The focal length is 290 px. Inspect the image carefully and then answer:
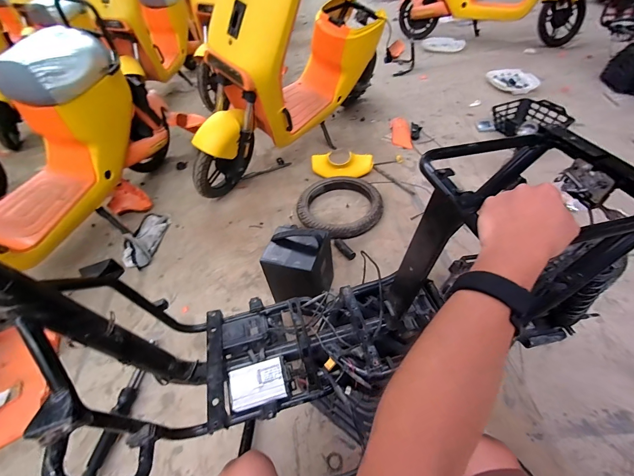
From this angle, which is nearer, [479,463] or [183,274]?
[479,463]

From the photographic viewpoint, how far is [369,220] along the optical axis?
1156mm

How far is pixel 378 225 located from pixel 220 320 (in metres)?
0.782

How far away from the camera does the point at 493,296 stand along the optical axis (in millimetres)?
253

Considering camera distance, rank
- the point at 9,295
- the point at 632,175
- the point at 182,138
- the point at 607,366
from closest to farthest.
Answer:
the point at 9,295
the point at 632,175
the point at 607,366
the point at 182,138

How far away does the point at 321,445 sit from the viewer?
0.721 meters

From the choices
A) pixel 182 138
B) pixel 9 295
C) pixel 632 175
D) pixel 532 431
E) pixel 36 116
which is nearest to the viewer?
pixel 9 295

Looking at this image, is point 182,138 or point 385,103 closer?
point 182,138

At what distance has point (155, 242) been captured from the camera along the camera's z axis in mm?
1236

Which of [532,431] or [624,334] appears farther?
[624,334]

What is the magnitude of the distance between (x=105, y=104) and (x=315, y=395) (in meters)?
1.294

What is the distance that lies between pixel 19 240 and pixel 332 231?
106.0 centimetres

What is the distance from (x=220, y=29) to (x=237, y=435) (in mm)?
1213

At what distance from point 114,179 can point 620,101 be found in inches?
112.00

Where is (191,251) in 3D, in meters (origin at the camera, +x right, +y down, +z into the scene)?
(-0.531, 0.055, 1.238)

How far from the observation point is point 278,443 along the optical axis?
0.735 meters

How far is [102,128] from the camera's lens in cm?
115.9

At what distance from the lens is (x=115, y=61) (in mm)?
1155

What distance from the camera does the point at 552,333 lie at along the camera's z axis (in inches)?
25.00

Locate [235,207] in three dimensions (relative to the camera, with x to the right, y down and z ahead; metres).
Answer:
(-0.388, -0.142, 1.389)

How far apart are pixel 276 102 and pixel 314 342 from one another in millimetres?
914

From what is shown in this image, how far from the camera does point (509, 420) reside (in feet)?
2.374

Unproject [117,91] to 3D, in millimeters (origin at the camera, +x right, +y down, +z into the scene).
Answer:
(-795, -585, 1171)
